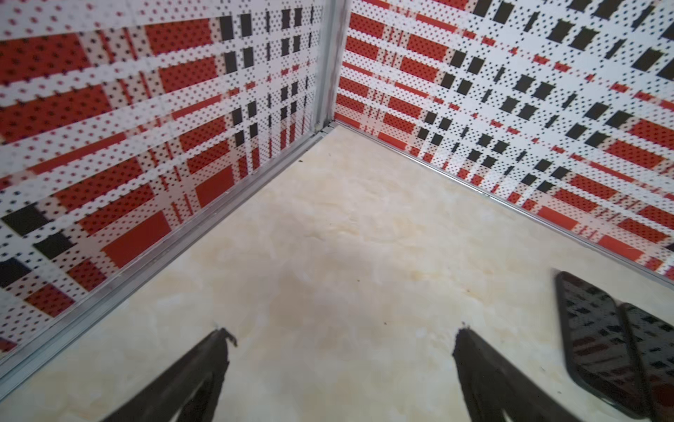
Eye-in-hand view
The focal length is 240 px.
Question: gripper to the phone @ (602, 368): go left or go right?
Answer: right

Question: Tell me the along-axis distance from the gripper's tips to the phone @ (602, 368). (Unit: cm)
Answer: roughly 10 cm

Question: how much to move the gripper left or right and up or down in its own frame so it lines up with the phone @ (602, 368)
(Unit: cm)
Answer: 30 cm to the right, 19 cm down

